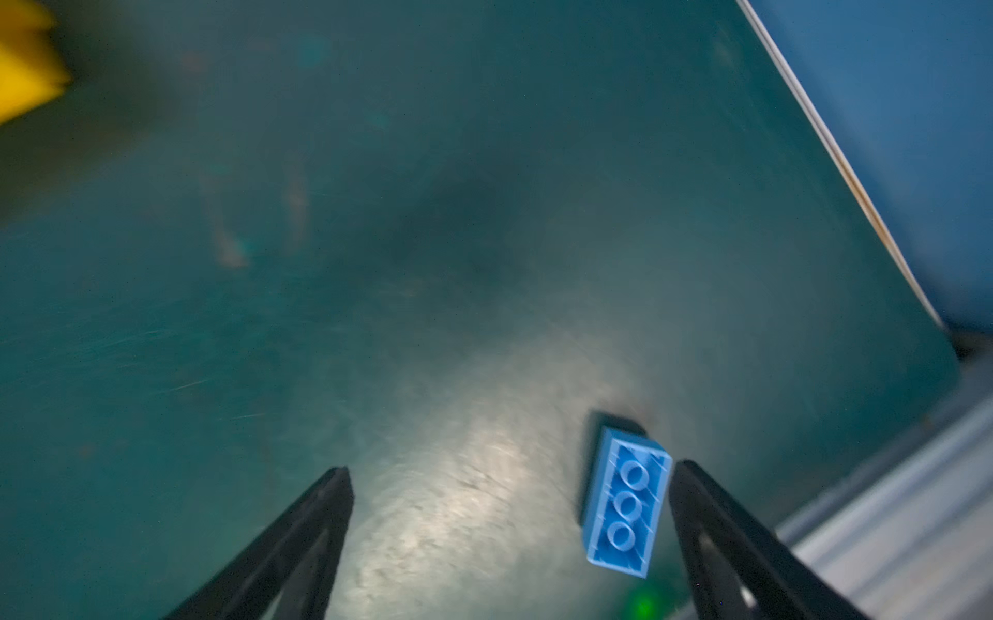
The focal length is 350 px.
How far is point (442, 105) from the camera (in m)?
0.209
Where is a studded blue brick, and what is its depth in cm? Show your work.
Pixel: (632, 468)
Edge pixels: (609, 568), (639, 436)
Apparent size = √((639 - 609)² + (568 - 436)²) = 135 px
True size ≈ 7.0 cm
Depth = focal length × true size / apparent size = 350 × 7.0 / 135 = 18.1 cm
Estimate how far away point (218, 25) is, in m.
0.203
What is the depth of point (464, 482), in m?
0.210
